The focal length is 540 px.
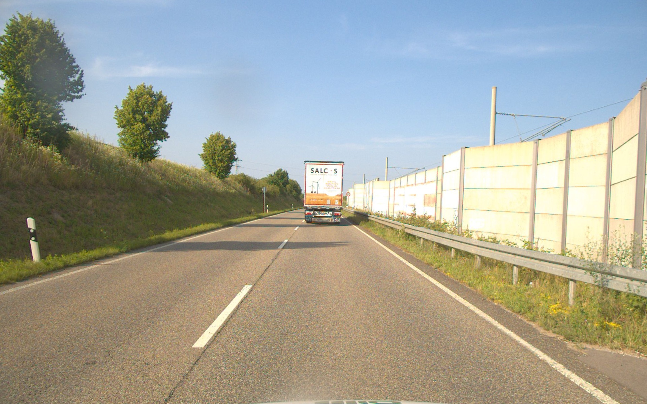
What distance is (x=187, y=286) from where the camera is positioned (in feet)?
30.6

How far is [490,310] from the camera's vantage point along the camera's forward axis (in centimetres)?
795

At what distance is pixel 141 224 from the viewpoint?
83.4ft

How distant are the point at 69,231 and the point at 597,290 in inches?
658

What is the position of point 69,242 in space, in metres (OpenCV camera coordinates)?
(-8.19, 1.32, 17.19)

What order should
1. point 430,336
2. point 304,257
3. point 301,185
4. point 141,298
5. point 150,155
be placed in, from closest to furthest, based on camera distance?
point 430,336, point 141,298, point 304,257, point 301,185, point 150,155

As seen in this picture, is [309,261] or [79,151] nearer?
[309,261]

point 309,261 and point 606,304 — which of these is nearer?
point 606,304

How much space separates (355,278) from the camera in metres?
11.0

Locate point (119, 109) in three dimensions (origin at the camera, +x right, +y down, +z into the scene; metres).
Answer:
(-16.19, -6.54, 41.98)

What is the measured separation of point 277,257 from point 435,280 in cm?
524

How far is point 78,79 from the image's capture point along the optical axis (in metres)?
27.6

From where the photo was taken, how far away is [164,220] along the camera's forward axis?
28990 millimetres

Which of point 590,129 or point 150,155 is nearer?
point 590,129

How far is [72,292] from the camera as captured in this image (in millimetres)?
8376

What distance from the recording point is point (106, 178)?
1098 inches

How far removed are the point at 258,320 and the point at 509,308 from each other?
12.3 feet

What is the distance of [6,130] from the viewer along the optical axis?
934 inches

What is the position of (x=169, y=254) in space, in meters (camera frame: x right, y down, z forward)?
(-4.25, 1.42, 14.51)

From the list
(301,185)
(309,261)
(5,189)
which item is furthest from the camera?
(301,185)

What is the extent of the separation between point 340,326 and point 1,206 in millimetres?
14422

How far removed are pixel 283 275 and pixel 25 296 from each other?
473 centimetres

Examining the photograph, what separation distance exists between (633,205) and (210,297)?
10958 mm
